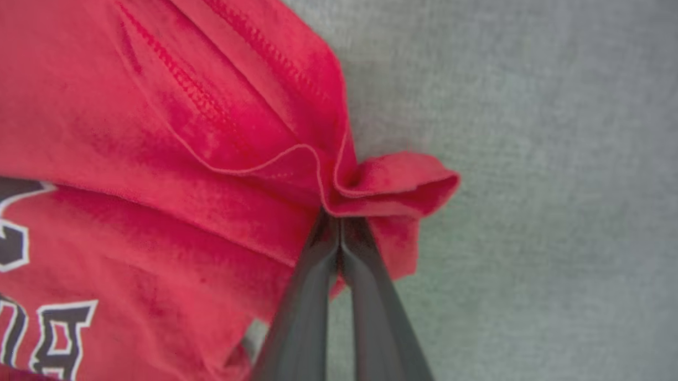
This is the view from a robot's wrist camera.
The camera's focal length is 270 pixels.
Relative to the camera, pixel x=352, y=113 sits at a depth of 0.083 m.
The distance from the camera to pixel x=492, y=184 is 0.092 m.
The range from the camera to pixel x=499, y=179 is 0.092 m.
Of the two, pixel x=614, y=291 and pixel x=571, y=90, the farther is pixel x=614, y=291.
